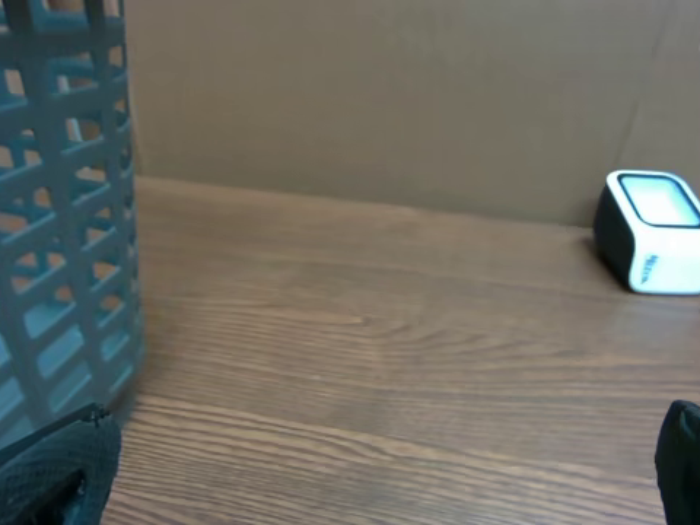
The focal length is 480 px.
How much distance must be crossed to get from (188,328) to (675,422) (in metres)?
0.359

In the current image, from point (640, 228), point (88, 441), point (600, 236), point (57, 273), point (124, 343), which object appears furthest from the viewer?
point (600, 236)

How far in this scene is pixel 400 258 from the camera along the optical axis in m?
0.504

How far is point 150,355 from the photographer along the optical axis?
1.182ft

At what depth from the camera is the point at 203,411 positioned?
31.5 centimetres

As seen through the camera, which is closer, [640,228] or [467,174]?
[640,228]

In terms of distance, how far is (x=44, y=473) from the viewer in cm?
7.6

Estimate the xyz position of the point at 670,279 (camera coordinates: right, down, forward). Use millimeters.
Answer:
(314, 16, 447)

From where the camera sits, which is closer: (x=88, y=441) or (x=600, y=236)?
(x=88, y=441)

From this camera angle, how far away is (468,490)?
269 millimetres

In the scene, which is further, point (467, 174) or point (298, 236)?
point (467, 174)

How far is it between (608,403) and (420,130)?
0.387 m

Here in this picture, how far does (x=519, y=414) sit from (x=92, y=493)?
289 mm

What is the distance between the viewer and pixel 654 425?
312 millimetres

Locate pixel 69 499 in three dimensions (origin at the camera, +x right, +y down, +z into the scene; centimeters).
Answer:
(-4.8, 4.1, 8.3)

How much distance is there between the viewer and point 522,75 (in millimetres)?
531

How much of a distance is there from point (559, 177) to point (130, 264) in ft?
1.652

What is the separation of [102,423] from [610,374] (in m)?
0.367

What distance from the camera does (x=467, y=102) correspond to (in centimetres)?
56.2

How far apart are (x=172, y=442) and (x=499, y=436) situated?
0.674ft

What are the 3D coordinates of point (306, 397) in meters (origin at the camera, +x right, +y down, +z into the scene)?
(-0.029, 0.093, 0.329)

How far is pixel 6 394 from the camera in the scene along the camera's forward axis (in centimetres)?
19.9

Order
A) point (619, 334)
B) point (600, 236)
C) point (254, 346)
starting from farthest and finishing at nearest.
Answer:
point (600, 236)
point (619, 334)
point (254, 346)
